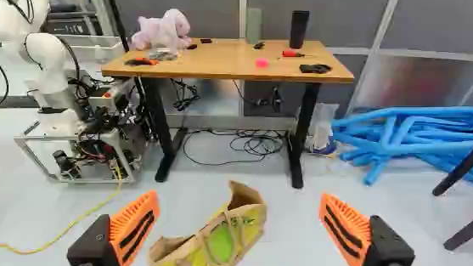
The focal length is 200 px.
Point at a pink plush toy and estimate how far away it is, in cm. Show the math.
Location: (167, 31)
Opposite edges: (140, 30), (189, 30)
Size in the image = 189 - 140 = 49 px
Real size ≈ 24.9 cm
Distance from the camera = focal length * real size / size in the image = 200 * 24.9 / 49 = 101.6 cm
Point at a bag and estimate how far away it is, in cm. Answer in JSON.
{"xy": [194, 263], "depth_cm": 76.4}
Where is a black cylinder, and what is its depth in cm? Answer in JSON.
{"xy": [300, 16], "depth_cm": 102.9}
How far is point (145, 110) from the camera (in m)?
1.35
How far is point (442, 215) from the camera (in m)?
1.16
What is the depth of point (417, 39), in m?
1.29
